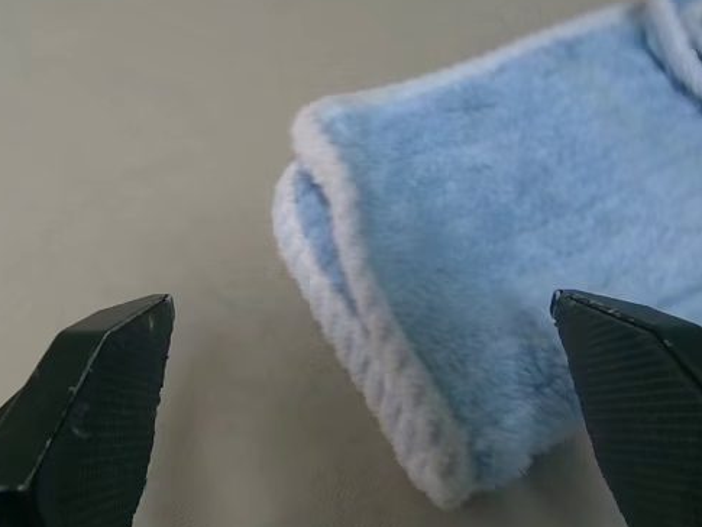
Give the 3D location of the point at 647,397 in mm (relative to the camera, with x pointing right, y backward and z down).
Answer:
(39, -78, 18)

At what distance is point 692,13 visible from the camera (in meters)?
0.221

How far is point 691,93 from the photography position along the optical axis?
0.655ft

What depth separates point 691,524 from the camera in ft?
0.228

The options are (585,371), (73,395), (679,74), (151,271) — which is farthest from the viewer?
(679,74)

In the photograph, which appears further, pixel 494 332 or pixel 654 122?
pixel 654 122

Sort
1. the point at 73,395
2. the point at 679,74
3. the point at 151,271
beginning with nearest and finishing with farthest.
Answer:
the point at 73,395 < the point at 151,271 < the point at 679,74

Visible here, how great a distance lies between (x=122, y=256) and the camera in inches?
5.71

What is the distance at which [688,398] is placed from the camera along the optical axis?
0.230ft

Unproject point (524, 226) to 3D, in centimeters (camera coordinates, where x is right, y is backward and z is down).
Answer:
(4.6, -15.5, -1.0)

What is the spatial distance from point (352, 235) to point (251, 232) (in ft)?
0.118

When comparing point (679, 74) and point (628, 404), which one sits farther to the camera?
point (679, 74)

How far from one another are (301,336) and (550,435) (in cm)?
5.9

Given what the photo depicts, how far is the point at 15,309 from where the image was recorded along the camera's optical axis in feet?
0.439

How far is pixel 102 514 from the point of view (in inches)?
2.63

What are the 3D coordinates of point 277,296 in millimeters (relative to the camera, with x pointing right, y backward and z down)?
(-19, -145, 8)

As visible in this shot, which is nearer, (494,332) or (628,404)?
(628,404)

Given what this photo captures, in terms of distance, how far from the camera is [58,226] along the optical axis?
0.489ft

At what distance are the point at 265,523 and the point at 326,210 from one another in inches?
2.78

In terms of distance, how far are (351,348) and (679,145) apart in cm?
13.2

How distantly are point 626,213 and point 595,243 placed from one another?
0.056 ft

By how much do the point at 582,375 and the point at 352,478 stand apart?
0.053 m

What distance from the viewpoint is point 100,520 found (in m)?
0.066
